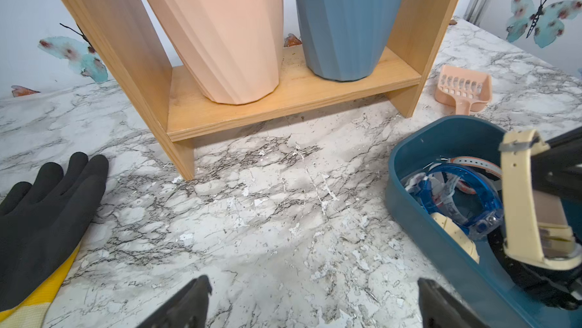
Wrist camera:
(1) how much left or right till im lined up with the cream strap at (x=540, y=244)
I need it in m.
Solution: 0.132 metres to the right
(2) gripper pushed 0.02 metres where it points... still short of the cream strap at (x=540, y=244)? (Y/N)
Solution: Y
